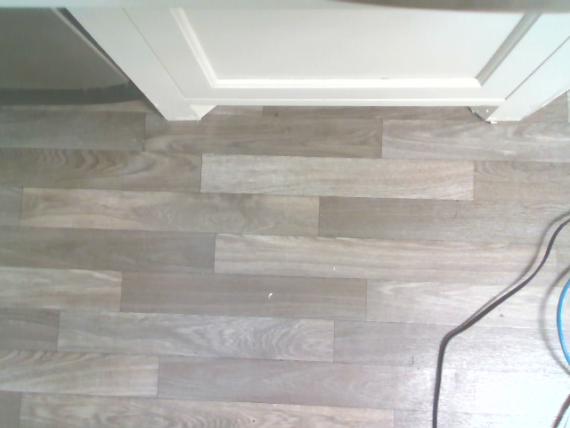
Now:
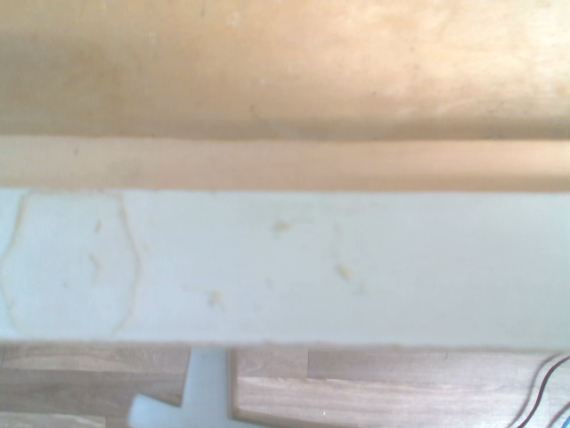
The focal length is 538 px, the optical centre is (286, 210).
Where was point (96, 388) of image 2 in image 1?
[113, 244]
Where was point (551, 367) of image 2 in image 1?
[559, 226]
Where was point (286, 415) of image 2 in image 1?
[297, 269]
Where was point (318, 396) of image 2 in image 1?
[329, 252]
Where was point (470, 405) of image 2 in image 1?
[478, 261]
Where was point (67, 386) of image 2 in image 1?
[85, 242]
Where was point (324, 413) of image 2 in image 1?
[334, 268]
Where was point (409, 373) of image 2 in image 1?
[418, 231]
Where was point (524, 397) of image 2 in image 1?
[532, 253]
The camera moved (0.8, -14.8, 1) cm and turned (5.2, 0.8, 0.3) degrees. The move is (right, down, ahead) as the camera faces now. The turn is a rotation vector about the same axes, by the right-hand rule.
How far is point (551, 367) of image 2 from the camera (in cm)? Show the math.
In image 1: (559, 226)
Lens distortion: small
Without the rotation = (559, 226) rotated by (-5.2, -0.8, -0.3) degrees = (552, 273)
Disparity in y = 273 - 367 = -94 px
Pixels from centre = 273 - 210 = 63 px
Depth = (focal length × move down - pixels from centre × move ahead) / disparity = (538 × (-14.8) - 63 × 1) / (-94) = (-7962.4 - 63) / (-94) = -8025.4 / (-94) = 85.4 cm
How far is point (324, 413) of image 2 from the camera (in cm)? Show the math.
In image 1: (334, 268)
Lens distortion: small
Without the rotation = (334, 268) rotated by (-5.2, -0.8, -0.3) degrees = (327, 318)
Disparity in y = 318 - 413 = -95 px
Pixels from centre = 318 - 210 = 108 px
Depth = (focal length × move down - pixels from centre × move ahead) / disparity = (538 × (-14.8) - 108 × 1) / (-95) = (-7962.4 - 108) / (-95) = -8070.4 / (-95) = 85.0 cm
